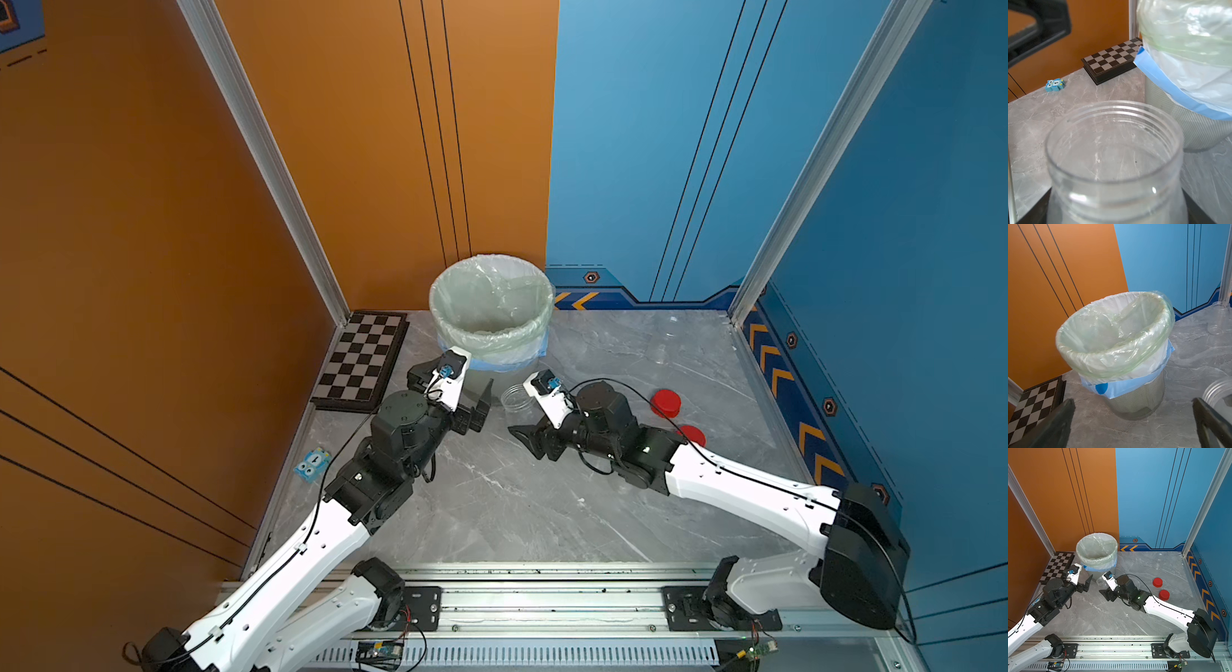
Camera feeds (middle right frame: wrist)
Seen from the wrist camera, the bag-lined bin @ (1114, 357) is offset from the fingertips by 3 centimeters to the left.
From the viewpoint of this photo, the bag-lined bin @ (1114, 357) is 19 centimeters away.
